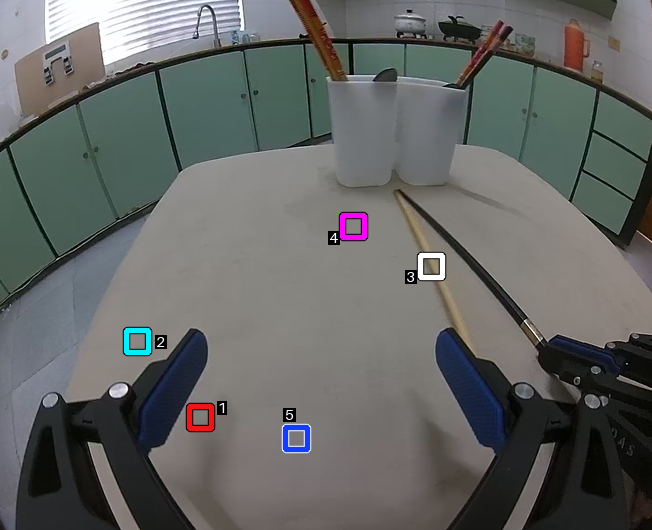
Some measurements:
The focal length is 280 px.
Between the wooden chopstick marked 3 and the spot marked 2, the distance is 22.9 centimetres.
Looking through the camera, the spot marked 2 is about 16.8 centimetres away.
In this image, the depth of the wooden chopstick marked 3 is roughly 20.9 centimetres.
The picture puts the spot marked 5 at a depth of 12.4 centimetres.
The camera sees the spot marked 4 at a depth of 25.6 centimetres.
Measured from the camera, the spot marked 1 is 13.1 centimetres away.
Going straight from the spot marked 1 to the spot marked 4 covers 19.8 centimetres.
